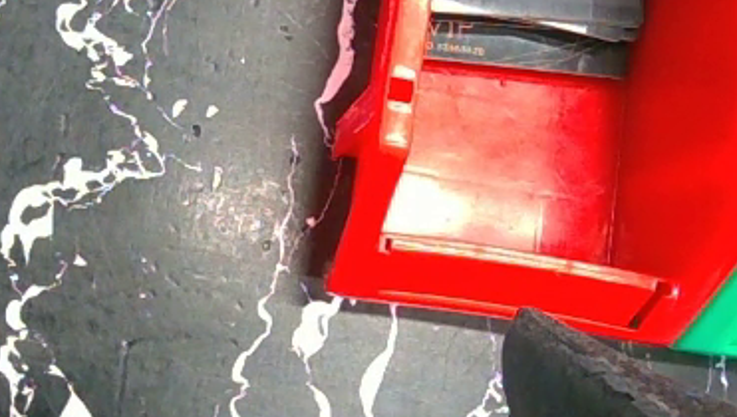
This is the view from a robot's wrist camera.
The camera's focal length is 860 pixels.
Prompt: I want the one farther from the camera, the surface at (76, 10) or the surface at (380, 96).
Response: The surface at (76, 10).

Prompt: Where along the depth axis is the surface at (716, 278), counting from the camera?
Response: 28.0 cm.

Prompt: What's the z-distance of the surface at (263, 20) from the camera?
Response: 31.6 cm.

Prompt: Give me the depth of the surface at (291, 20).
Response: 31.9 cm.

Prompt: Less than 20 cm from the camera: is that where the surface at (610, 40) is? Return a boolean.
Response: False

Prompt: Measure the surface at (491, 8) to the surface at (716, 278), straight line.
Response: 11.9 cm.

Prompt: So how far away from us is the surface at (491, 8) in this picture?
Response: 31.8 cm.

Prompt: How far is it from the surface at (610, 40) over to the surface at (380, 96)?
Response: 12.3 cm.

